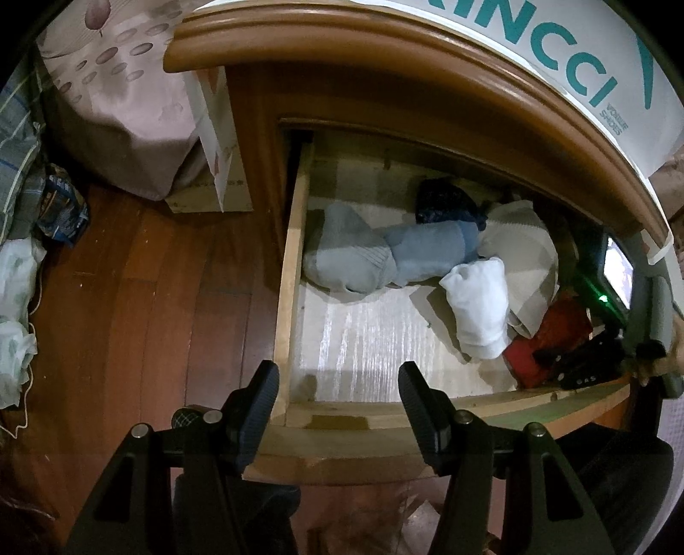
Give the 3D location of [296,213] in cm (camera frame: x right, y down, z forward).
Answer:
(-3.2, -6.2, 19.4)

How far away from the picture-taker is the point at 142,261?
0.487 metres

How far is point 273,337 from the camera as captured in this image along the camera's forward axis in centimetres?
48.3

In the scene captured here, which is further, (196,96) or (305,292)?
(305,292)

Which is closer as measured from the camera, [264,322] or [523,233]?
[523,233]

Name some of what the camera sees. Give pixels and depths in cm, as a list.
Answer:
- wooden drawer [291, 278]: 18.0 cm
- blue roll [432, 252]: 22.5 cm
- white ribbed cloth [522, 239]: 23.3 cm

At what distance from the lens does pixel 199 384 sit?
438 mm

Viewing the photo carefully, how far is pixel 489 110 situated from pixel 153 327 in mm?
612

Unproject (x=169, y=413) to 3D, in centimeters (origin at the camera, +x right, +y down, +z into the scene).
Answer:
(-33.9, 24.0, 41.0)

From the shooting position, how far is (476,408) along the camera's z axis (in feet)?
0.564

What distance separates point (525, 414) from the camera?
0.155 m

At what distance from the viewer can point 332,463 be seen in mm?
99

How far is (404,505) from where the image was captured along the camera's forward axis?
412mm

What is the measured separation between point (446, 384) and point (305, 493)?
38.0 cm

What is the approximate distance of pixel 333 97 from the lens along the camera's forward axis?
0.115 m

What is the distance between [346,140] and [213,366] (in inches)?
17.40

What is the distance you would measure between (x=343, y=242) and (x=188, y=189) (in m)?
0.426

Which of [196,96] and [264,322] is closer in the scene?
[196,96]
